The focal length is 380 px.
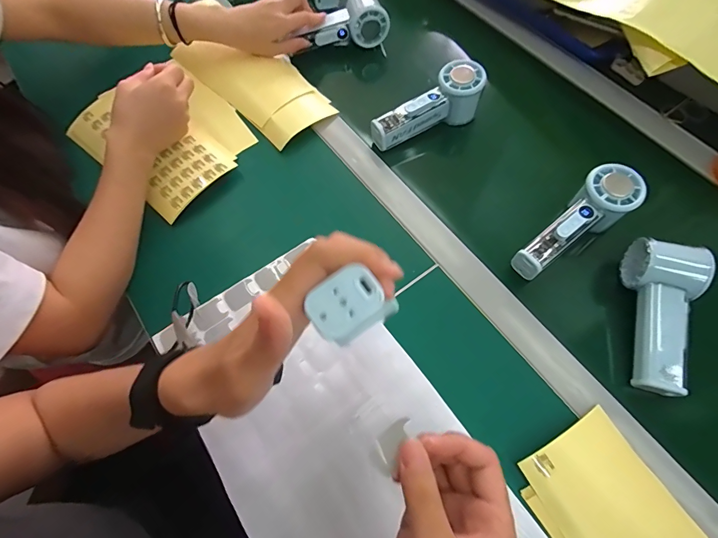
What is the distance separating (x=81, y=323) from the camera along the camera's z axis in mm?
374

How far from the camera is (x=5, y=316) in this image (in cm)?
31.5

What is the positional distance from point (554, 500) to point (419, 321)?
0.687ft

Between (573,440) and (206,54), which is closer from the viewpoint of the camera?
(573,440)

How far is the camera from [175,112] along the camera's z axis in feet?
1.45

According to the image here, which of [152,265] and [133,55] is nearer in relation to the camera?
[152,265]

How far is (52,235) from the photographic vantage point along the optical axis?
0.41 meters

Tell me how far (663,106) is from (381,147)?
15.75 inches

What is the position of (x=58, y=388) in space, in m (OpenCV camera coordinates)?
(-0.244, 0.097, 0.310)

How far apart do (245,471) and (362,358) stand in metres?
0.14

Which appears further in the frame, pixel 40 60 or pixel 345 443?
pixel 40 60

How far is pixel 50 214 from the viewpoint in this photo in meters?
0.41

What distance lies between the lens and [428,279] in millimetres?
454

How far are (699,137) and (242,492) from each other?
2.181 feet

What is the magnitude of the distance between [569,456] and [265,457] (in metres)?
0.27

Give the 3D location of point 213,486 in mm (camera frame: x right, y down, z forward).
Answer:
(-148, 222, 389)

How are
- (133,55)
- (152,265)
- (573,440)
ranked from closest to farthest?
(573,440) < (152,265) < (133,55)

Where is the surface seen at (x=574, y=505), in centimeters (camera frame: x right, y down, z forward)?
(18.5, 20.3, 32.6)

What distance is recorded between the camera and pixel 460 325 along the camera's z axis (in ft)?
1.43

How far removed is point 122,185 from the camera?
413 millimetres

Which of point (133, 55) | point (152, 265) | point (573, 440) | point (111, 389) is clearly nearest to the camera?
point (111, 389)

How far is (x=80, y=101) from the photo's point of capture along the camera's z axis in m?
0.54

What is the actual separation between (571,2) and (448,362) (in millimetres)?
475
